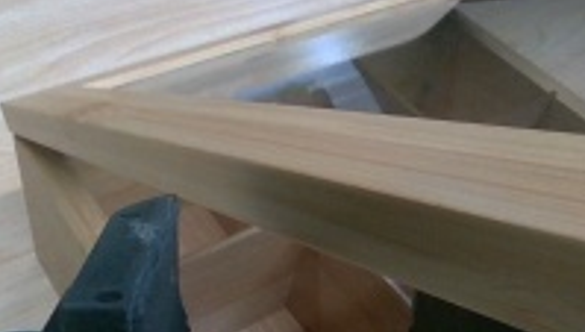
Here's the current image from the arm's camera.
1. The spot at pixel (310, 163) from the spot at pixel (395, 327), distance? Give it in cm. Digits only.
13.9
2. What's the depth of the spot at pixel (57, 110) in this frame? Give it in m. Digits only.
0.200
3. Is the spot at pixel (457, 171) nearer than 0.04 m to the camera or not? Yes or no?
No
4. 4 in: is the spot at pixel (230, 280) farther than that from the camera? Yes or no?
Yes
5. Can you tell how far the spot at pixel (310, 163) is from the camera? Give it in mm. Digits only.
97
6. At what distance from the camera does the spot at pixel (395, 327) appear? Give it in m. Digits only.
0.220
